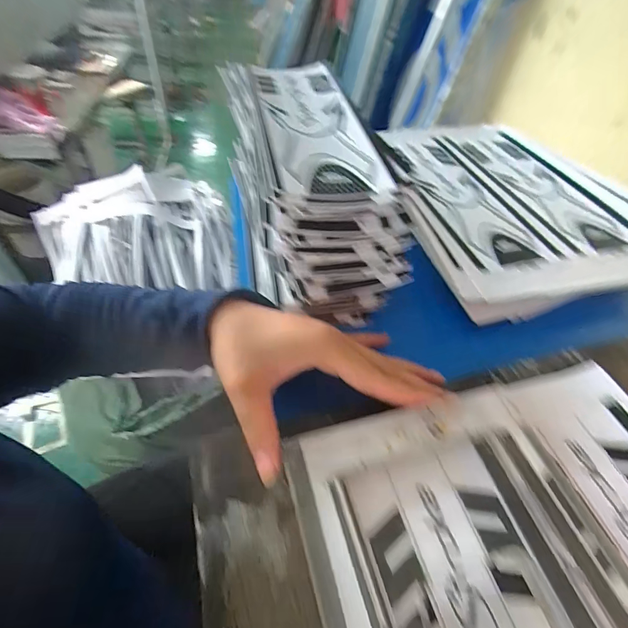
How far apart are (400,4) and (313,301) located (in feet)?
6.225

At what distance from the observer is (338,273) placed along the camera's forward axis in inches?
11.67

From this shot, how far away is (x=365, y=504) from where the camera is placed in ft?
0.651

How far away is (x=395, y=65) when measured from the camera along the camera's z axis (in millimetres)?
1644

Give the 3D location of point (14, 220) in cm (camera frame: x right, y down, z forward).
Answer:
(-138.4, -43.3, 167.2)

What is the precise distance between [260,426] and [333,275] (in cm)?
13.7

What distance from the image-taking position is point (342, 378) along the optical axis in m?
0.232

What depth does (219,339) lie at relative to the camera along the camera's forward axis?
0.788ft

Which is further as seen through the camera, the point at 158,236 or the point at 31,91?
the point at 31,91

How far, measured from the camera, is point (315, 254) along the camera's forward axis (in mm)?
272

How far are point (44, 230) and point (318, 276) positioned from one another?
72.2 centimetres

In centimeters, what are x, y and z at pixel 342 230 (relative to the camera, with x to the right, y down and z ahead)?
(2.1, -6.0, 26.1)

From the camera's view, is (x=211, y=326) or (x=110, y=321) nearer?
(x=211, y=326)

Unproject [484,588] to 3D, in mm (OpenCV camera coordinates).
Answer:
(87, 140, 184)

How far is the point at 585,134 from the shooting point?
1.119 meters

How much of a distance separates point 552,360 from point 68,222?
85.3 centimetres

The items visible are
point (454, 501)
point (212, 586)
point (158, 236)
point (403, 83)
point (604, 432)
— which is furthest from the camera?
point (403, 83)

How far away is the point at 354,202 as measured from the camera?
0.250 metres

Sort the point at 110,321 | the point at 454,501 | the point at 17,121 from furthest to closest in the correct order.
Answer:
1. the point at 17,121
2. the point at 110,321
3. the point at 454,501

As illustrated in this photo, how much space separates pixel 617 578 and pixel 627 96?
1.330m

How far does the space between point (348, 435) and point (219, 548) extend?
3.53 inches

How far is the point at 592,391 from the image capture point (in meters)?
0.266

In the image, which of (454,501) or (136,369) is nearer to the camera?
(454,501)
